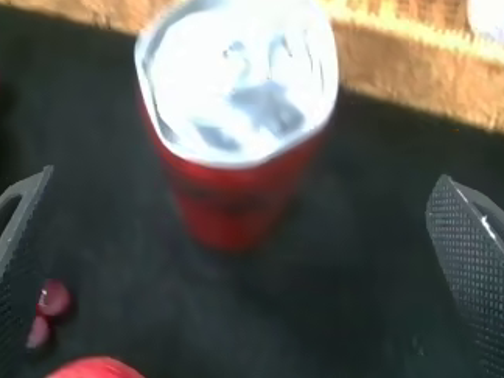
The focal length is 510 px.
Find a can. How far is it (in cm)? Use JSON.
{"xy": [235, 53], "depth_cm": 13.2}
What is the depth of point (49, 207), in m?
0.116
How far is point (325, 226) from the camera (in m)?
0.266
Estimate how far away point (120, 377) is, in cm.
21.8
